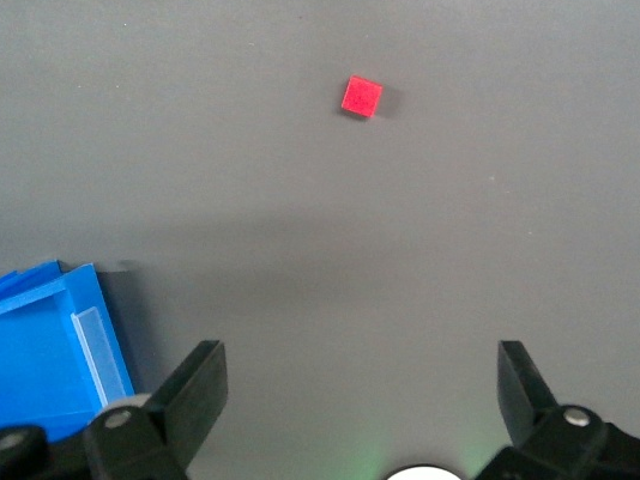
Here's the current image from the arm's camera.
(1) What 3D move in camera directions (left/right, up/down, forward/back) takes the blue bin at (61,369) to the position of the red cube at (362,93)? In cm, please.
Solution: right by 39.9, up by 34.0 and back by 9.2
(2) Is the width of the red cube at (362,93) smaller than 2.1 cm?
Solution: no
